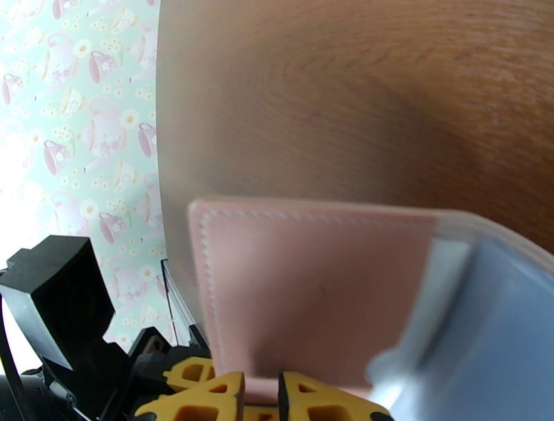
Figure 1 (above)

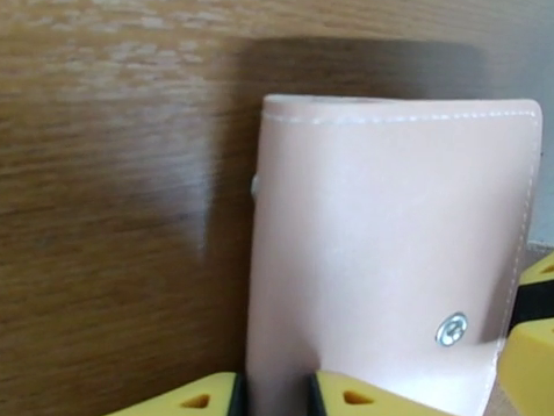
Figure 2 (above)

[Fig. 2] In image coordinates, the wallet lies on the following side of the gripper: right.
